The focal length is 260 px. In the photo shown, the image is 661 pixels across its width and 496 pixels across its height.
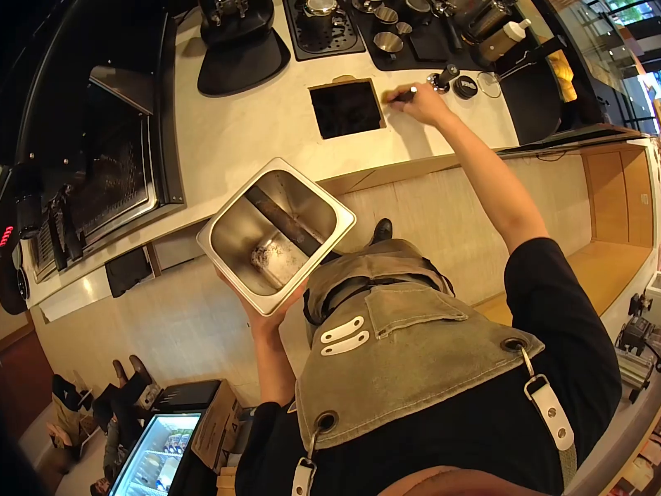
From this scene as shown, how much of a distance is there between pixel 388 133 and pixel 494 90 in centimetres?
40.1

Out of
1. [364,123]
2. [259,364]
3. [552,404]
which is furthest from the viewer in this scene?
[364,123]

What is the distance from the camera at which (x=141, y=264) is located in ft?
1.908

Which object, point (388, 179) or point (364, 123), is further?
point (388, 179)

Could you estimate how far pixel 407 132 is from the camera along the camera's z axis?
1.735 ft

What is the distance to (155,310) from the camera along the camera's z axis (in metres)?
1.458

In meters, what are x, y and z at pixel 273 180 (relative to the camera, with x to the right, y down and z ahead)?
(-0.090, -0.103, 0.379)

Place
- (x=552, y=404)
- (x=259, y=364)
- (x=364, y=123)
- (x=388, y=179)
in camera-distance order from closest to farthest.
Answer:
1. (x=552, y=404)
2. (x=259, y=364)
3. (x=364, y=123)
4. (x=388, y=179)

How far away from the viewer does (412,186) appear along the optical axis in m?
1.415

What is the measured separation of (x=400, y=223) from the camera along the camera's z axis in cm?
145.8

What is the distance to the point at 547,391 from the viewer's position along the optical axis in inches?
4.89

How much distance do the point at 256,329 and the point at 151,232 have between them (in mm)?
396

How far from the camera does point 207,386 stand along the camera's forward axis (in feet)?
4.730

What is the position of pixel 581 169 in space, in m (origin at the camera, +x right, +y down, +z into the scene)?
(2.545, -0.842, 1.544)

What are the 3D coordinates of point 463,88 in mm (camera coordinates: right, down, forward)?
(330, -413, 491)

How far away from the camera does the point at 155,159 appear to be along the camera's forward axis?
1.226ft

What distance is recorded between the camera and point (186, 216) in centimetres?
51.6

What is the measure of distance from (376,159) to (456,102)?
11.37 inches

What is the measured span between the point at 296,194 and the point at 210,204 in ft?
0.686

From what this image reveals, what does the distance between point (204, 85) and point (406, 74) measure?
0.505m

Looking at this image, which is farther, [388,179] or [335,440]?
[388,179]

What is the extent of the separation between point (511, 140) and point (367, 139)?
444mm
